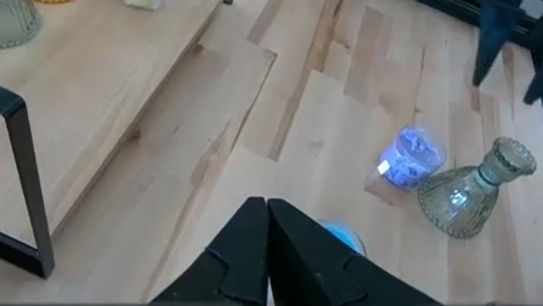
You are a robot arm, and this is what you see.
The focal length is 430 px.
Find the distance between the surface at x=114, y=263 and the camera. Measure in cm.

Depth: 30.8 centimeters.

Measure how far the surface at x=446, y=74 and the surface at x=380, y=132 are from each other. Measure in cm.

It's about 19.5 centimeters.

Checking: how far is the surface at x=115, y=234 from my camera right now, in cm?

Approximately 32.1 centimeters.

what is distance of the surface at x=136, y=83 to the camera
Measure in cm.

Roughly 35.7 centimeters from the viewpoint.

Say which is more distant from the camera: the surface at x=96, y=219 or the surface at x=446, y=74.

The surface at x=446, y=74 is deeper.

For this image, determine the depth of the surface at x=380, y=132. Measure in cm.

Roughly 50.1 centimeters.

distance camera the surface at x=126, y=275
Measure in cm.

Estimated at 30.7 centimeters.

